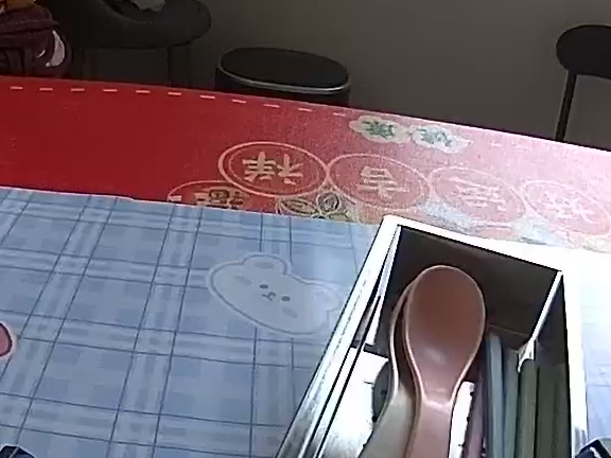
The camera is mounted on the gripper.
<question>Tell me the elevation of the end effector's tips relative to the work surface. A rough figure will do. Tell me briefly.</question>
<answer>The tips are 9 cm up.</answer>
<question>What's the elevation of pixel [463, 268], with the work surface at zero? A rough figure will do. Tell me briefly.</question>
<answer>Its height is 3 cm.</answer>
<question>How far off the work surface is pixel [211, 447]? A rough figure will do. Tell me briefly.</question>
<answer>It's 0 cm up.</answer>
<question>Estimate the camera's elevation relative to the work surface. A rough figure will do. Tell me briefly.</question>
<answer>It's 18 cm up.</answer>
